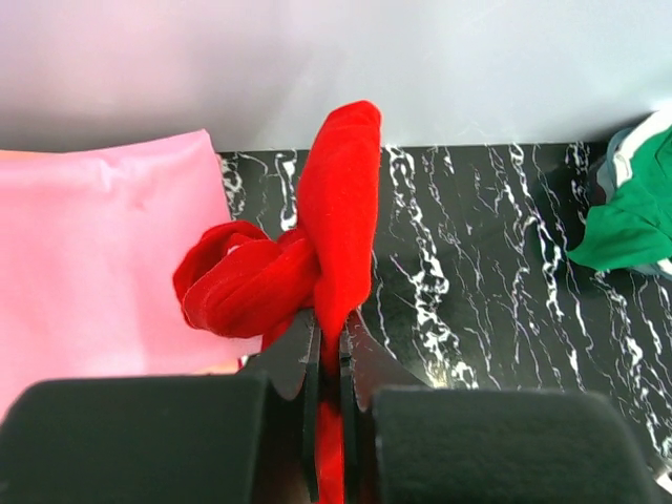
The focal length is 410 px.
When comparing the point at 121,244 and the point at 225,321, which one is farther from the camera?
the point at 121,244

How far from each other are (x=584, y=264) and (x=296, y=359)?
25.26 inches

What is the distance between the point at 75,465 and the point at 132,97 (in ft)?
1.32

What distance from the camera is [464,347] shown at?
0.54 m

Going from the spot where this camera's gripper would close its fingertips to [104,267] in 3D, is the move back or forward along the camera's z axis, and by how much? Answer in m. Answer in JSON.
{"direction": "forward", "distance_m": 0.180}

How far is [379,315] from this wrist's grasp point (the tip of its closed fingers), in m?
0.37

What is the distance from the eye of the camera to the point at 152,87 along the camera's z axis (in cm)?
35.6

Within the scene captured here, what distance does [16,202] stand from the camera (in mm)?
309

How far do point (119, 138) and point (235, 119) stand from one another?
0.12 m

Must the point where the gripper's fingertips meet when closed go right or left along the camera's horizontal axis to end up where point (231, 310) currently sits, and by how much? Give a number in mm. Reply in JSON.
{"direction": "left", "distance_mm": 34}

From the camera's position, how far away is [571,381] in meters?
0.58

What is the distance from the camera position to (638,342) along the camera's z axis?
2.085 feet

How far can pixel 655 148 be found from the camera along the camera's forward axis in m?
0.66

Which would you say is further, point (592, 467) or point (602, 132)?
point (602, 132)

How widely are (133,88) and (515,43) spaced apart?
1.178ft

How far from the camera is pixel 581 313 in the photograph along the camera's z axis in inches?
24.18

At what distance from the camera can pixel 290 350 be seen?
95mm

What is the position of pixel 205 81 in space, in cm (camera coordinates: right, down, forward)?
(-11.8, -15.5, 36.2)

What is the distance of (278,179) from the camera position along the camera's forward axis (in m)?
0.52

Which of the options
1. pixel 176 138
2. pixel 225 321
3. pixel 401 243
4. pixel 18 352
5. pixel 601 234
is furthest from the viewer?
pixel 601 234

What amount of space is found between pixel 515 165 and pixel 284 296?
0.61 metres

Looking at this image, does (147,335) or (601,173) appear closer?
(147,335)

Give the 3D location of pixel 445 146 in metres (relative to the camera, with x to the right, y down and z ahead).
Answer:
(0.162, -0.164, 0.612)

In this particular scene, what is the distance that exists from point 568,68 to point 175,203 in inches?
17.81

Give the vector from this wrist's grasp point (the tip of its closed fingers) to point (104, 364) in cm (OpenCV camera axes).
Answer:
(-18.2, 6.7, 17.2)

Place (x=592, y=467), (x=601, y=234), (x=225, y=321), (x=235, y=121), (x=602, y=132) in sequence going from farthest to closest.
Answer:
(x=602, y=132) → (x=601, y=234) → (x=235, y=121) → (x=225, y=321) → (x=592, y=467)

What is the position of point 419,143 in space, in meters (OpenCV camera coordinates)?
(0.118, -0.163, 0.590)
